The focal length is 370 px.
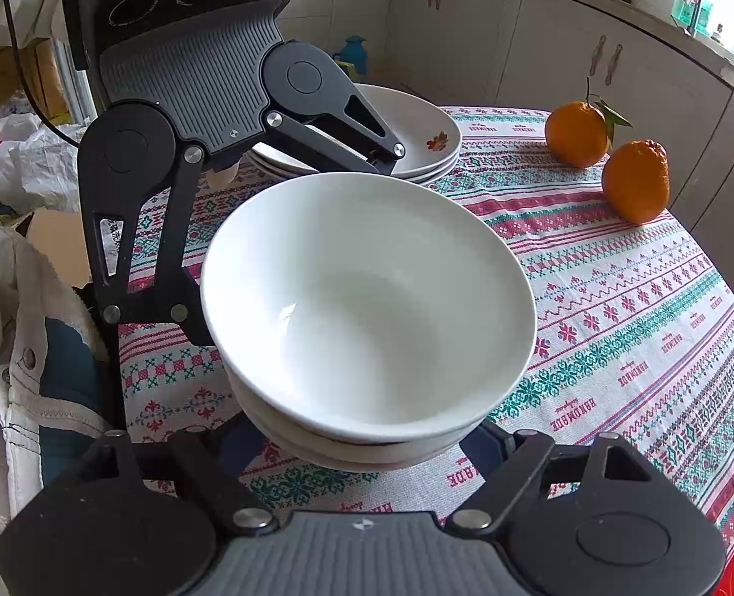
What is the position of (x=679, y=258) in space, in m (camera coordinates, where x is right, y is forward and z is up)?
(0.349, 0.306, 0.053)

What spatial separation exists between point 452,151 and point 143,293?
231 mm

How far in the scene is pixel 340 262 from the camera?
0.490 feet

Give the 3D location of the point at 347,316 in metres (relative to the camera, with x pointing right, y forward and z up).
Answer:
(-0.008, 0.147, -0.007)

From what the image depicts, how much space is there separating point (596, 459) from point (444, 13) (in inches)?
65.98

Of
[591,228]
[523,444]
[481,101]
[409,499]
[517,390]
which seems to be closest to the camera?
[523,444]

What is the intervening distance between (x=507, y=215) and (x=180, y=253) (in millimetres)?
254

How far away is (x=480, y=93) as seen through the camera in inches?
48.98

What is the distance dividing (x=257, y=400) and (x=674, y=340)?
1.057 ft

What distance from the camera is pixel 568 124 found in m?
0.343

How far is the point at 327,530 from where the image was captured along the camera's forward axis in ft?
0.165

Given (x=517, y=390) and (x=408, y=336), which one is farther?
(x=517, y=390)

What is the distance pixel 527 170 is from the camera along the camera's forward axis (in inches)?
13.74

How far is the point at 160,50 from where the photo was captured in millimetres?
108

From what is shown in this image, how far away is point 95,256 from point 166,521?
10.6 cm

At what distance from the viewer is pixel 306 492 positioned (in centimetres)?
15.4

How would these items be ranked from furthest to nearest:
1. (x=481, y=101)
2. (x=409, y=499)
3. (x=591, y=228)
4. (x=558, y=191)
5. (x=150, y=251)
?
(x=481, y=101) > (x=558, y=191) > (x=591, y=228) > (x=150, y=251) > (x=409, y=499)

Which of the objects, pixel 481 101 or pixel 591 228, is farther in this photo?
pixel 481 101

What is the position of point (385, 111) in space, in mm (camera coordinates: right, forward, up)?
(18, 336, 185)

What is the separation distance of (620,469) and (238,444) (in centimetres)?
10.9

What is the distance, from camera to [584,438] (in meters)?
0.180

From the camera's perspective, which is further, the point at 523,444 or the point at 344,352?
the point at 344,352

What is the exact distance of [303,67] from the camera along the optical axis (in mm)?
149
